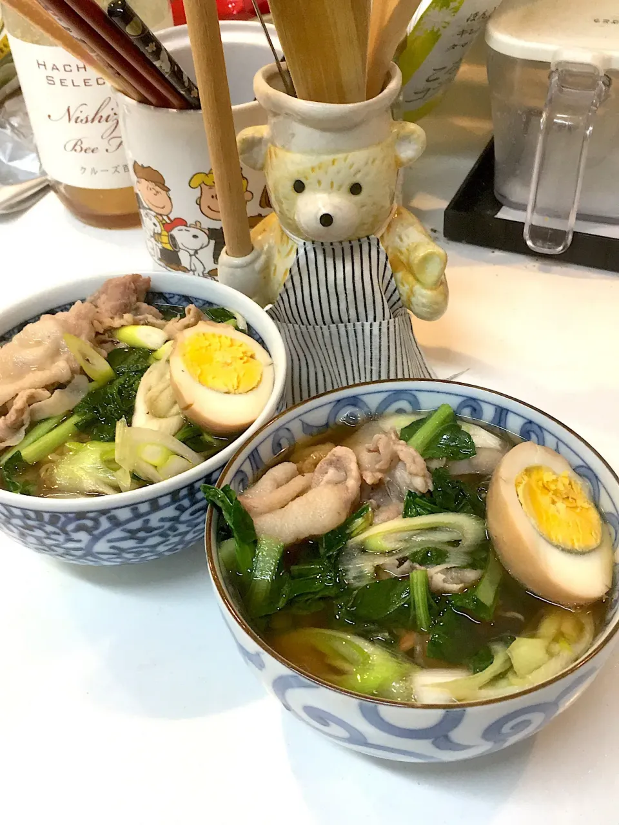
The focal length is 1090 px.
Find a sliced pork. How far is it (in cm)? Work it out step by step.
Position in the image: (317, 501)
Opposite edges: (274, 538), (357, 465)
Apparent size = √((357 − 274)² + (538 − 465)²) = 111 px
Physical size ≈ 4.3 cm
Distance from the camera = focal length × physical size / apparent size = 1090 × 4.3 / 111 = 42.2 cm
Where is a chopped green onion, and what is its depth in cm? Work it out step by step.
Position in the image: (142, 336)
Opposite edges: (115, 333), (167, 339)
Apparent size = √((167 − 115)² + (339 − 333)²) = 52 px
Physical size ≈ 2.4 cm
Distance from the camera = focal length × physical size / apparent size = 1090 × 2.4 / 52 = 50.3 cm
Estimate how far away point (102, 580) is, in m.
0.47
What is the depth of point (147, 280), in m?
0.51
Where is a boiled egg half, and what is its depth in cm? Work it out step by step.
Position in the image: (220, 377)
Opposite edges: (192, 327), (247, 427)
Apparent size = √((247 − 192)² + (427 − 327)²) = 114 px
Physical size ≈ 4.8 cm
Distance from the camera = focal length × physical size / apparent size = 1090 × 4.8 / 114 = 45.9 cm
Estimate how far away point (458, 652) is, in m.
0.39
